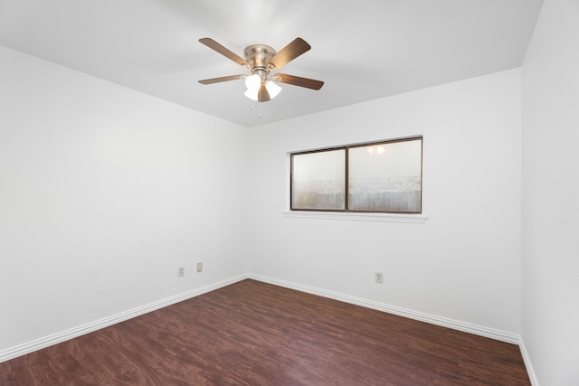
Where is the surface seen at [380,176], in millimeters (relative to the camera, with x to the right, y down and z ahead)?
(1075, -193, 3154)

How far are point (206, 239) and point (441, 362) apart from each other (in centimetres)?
285

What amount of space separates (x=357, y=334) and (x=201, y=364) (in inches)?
53.7

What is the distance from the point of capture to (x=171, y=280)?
319cm

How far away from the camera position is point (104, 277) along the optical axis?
261cm

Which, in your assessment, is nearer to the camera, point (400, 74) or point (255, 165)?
point (400, 74)

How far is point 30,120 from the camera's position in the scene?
7.17ft

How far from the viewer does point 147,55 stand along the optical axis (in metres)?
2.17

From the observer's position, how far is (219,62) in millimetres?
2256

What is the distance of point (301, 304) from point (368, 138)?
6.94 feet

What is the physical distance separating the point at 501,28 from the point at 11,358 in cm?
426

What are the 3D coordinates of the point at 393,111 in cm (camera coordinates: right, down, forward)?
(115, -90, 296)

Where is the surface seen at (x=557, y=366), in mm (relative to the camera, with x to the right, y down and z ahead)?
(1357, 879, 1350)

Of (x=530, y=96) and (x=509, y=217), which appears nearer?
(x=530, y=96)

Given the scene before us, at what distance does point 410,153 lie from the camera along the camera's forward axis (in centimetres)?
297

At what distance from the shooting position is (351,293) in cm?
322

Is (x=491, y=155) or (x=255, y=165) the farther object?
(x=255, y=165)

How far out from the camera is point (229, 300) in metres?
3.27

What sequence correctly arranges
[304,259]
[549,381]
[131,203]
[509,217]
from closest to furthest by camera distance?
[549,381]
[509,217]
[131,203]
[304,259]

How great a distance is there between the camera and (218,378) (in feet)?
6.07

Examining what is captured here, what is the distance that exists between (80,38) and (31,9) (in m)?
0.31

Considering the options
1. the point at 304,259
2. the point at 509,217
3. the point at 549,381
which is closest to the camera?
the point at 549,381

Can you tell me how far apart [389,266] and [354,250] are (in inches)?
17.0
